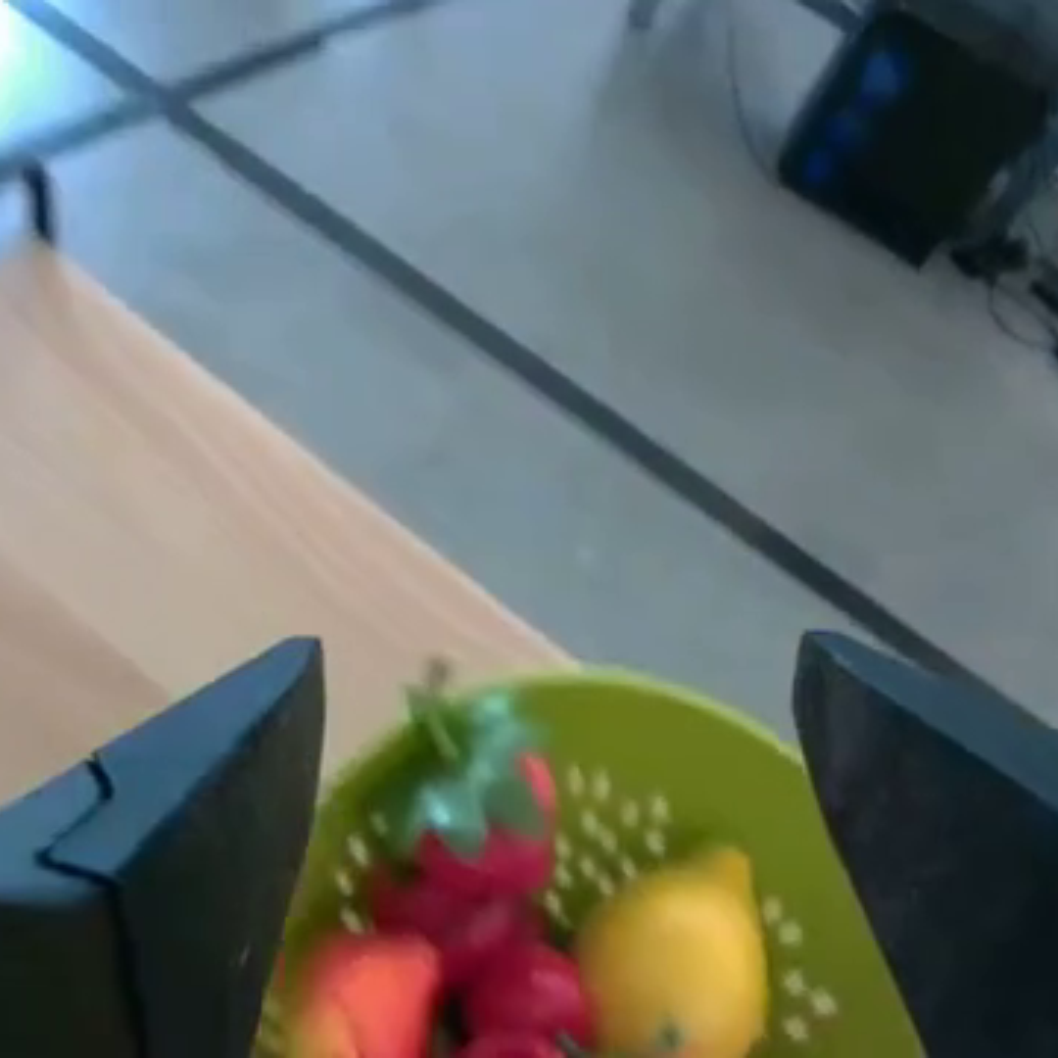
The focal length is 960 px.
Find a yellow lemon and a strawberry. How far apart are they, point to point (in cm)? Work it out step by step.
Yellow lemon: at (674, 956), depth ≈ 20.1 cm
Strawberry: at (468, 824), depth ≈ 17.7 cm
Difference across the image ≈ 5.6 cm
Depth difference = 20.1 − 17.7 = 2.4 cm
Distance = √(difference across the image² + depth difference²) = √(5.6² + 2.4²) = 6.1 cm
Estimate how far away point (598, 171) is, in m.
2.31
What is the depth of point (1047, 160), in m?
2.27
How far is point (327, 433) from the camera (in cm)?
163.8
